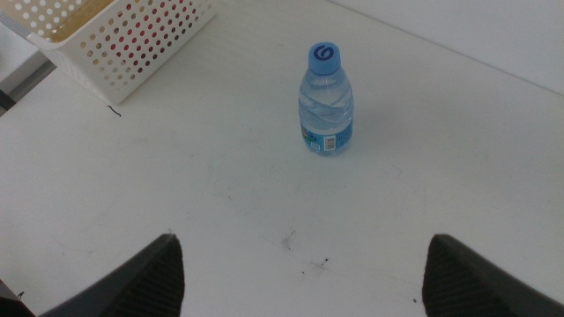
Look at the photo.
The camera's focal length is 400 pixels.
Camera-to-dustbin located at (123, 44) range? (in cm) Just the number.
54.7
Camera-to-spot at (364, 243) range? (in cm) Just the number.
46.7
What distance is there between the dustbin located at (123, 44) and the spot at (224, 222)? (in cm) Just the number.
28.1
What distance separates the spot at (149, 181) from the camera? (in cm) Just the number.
53.7
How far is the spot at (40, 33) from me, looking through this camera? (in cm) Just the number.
60.2
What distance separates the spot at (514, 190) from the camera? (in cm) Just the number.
48.1
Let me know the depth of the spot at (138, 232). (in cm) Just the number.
50.2
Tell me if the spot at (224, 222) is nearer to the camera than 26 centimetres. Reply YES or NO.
NO
